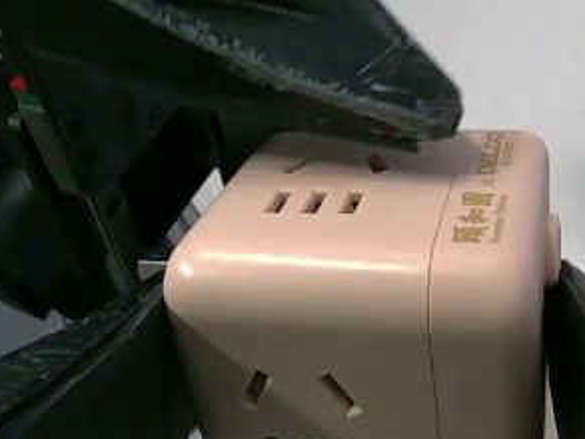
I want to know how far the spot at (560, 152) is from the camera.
The camera is 42.6 centimetres from the spot at (560, 152).
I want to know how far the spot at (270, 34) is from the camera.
The camera is 14.1 centimetres from the spot at (270, 34).
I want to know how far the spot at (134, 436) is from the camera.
The camera is 11.5 centimetres from the spot at (134, 436).
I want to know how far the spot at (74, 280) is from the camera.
The camera is 43.0 centimetres from the spot at (74, 280).
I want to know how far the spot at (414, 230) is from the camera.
The camera is 11.6 centimetres from the spot at (414, 230).
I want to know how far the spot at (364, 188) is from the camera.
The camera is 12.9 centimetres from the spot at (364, 188).
